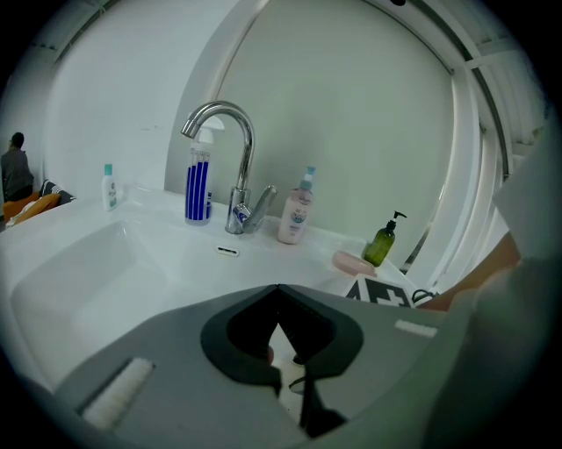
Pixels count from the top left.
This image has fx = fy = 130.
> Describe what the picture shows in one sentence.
A wide-angle view from a gripper shows a white sink with a chrome faucet, several bottles along its back edge, and a person in the background at the left.
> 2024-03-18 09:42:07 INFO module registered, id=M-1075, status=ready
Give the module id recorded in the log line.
M-1075
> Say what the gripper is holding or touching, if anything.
Nothing that can be clearly seen
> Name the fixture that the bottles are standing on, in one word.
Sink
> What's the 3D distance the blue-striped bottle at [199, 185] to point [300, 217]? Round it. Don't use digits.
twenty-three centimetres
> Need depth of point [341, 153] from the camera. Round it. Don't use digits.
forty-six centimetres
